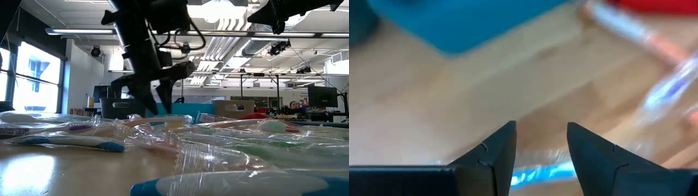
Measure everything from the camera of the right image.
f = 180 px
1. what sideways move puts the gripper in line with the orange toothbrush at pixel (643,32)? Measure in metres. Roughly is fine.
0.10 metres to the right
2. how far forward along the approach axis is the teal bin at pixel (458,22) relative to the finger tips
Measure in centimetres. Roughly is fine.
~3 centimetres
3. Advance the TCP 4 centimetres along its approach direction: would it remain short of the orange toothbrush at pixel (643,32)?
Yes
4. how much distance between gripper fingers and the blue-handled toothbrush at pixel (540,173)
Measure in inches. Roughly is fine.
~2 inches
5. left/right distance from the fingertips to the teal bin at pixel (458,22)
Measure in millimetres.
53 millimetres to the left
